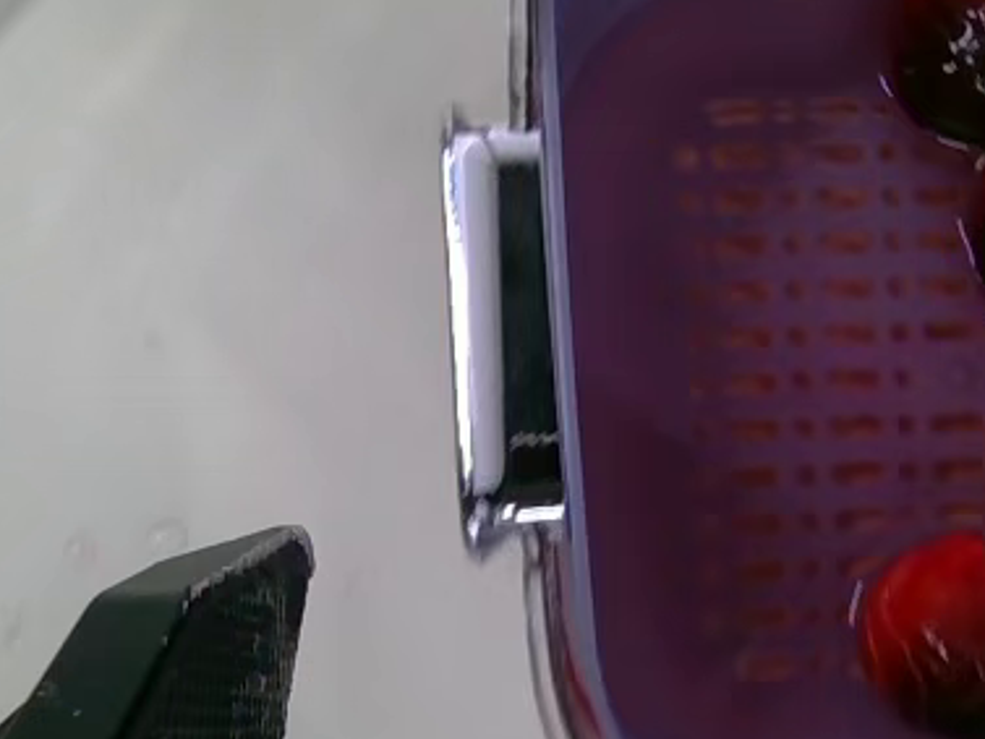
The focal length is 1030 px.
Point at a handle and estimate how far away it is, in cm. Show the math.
Pixel: (492, 165)
Edges: (487, 132), (514, 530)
Span in pixels = sqrt((514 - 487)**2 + (530 - 132)**2) = 399 px
Physical span ~ 4.5 cm
Distance from the camera = focal length * physical span / span in pixels = 1030 * 4.5 / 399 = 11.6 cm
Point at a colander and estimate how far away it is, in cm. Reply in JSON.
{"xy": [740, 379], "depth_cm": 17.6}
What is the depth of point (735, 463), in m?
0.175
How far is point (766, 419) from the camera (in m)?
0.176
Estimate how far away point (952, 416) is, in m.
0.176
